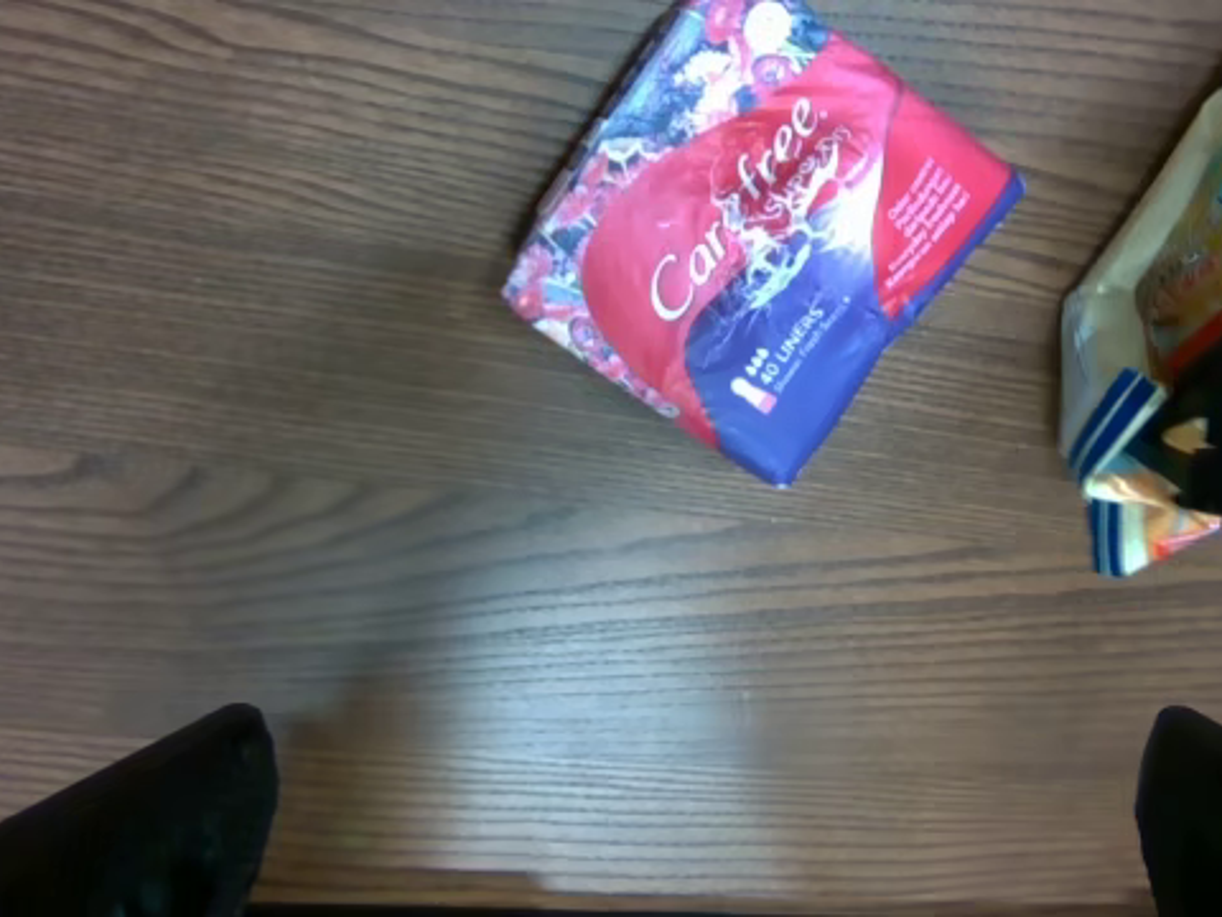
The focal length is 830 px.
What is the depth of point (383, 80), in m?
0.282
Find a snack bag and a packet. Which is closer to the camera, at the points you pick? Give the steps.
Snack bag: at (1174, 281), depth ~ 30.9 cm
Packet: at (752, 243), depth ~ 25.5 cm
Compare the depths: 25.5 < 30.9
Closer: packet
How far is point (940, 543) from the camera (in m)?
0.360
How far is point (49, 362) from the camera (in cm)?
29.4
